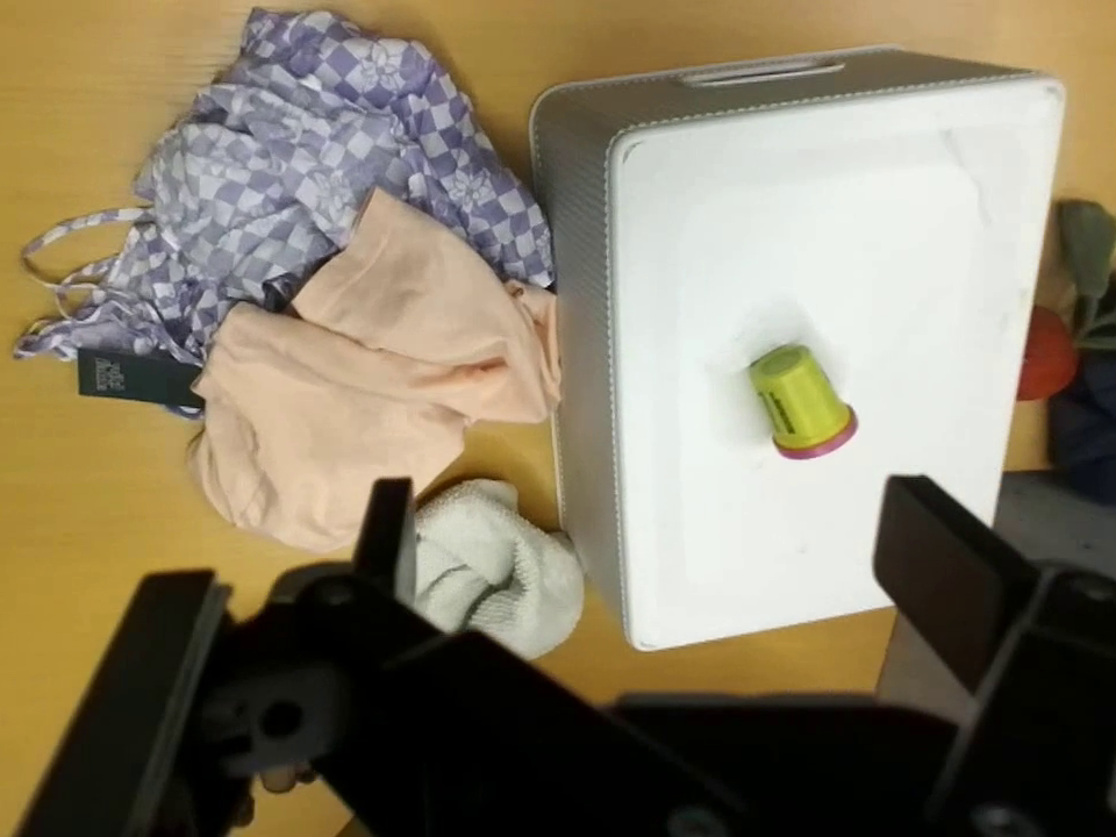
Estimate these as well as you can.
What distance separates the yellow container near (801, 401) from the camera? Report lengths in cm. around 48.5 centimeters
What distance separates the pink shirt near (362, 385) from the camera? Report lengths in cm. around 55.4 centimeters
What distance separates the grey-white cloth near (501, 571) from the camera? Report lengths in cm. around 68.0 centimeters
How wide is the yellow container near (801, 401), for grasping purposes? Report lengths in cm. around 4.0 centimeters
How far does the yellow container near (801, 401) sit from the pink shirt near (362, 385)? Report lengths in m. around 0.270 meters
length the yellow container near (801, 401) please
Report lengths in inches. around 2.7 inches
